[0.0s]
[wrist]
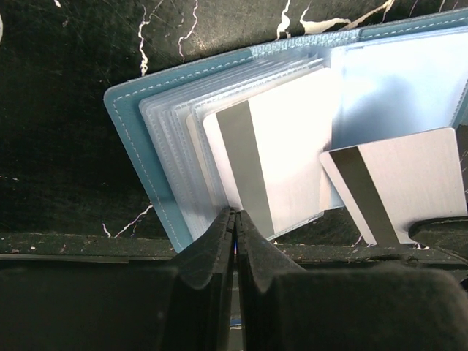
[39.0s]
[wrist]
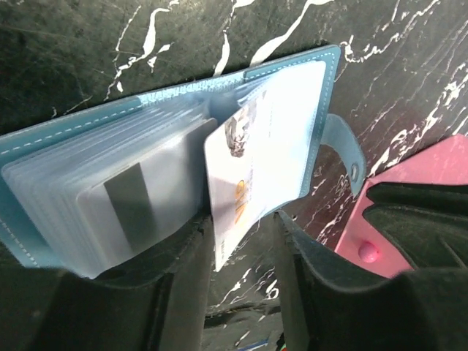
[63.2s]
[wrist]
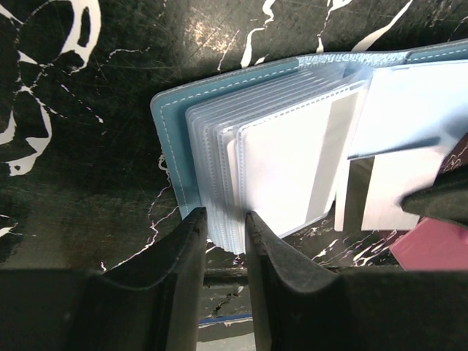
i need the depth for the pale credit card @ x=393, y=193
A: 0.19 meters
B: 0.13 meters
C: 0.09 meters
A
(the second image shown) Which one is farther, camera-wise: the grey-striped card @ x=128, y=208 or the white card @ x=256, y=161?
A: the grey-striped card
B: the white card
B
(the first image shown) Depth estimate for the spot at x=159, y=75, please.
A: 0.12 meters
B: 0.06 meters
A
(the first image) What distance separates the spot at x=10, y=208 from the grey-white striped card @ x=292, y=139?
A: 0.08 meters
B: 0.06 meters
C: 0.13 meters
C
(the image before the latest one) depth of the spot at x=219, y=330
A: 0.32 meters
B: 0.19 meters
A
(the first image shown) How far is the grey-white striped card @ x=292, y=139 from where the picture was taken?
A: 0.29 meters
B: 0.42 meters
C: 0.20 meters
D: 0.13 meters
D
